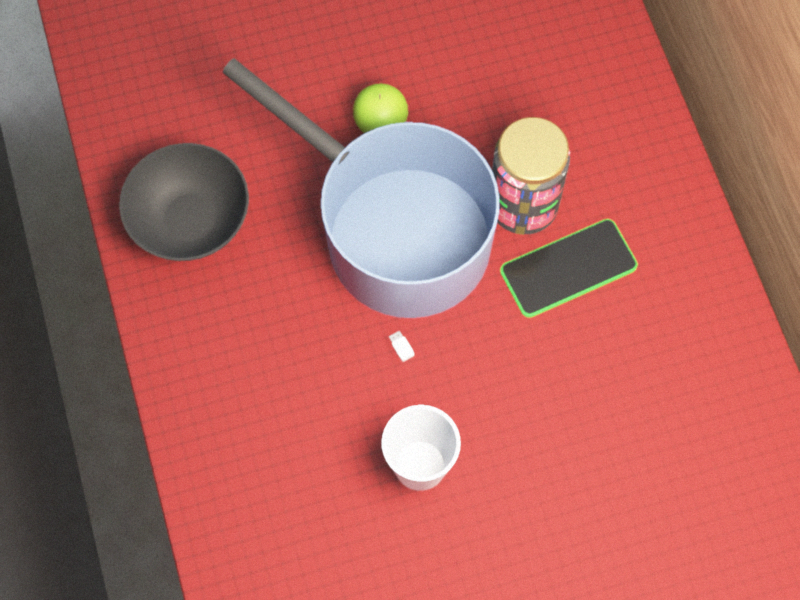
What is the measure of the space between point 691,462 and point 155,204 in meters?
0.700

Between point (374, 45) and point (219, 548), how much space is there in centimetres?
66.1

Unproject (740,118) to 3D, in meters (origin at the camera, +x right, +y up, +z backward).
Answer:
(0.429, 0.229, -1.821)

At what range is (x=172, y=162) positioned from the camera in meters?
1.736

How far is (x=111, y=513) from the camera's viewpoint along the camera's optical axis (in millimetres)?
2506

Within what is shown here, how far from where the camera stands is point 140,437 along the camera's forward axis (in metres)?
2.555

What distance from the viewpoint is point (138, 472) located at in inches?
99.70

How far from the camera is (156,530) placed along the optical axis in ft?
8.186

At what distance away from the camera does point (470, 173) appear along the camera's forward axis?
5.579 ft

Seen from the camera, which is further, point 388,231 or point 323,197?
point 388,231

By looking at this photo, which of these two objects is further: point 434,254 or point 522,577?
point 434,254

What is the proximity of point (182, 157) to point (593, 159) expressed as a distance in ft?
1.638

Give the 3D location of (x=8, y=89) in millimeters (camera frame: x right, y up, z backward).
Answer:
(-761, 409, -2808)

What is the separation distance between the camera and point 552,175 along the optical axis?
62.89 inches

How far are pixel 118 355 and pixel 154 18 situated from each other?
915 mm

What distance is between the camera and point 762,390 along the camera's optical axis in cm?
166.2

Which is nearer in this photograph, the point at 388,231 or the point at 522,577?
the point at 522,577

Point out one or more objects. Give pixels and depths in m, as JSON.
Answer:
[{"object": "phone", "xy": [568, 268], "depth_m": 1.709}, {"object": "plug", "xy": [401, 346], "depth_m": 1.674}]
